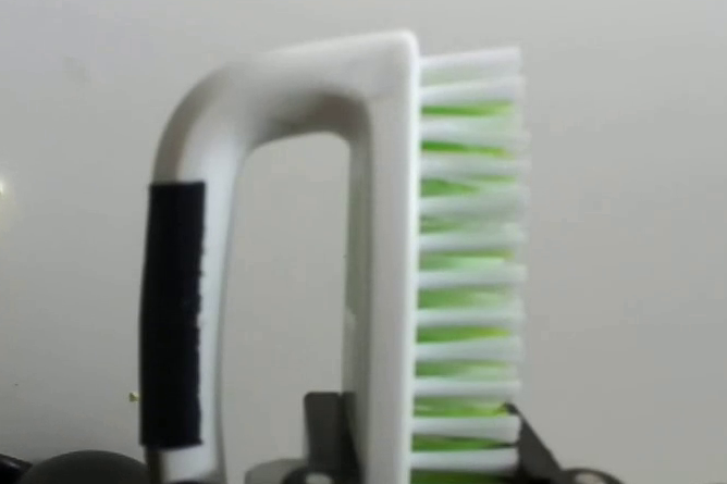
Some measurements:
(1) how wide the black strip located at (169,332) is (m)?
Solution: Approx. 0.010 m
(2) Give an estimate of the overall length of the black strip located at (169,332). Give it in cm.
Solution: Approx. 4.5 cm
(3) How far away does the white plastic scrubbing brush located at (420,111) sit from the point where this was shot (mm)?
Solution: Approx. 132 mm
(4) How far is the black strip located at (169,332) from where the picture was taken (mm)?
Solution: Approx. 137 mm
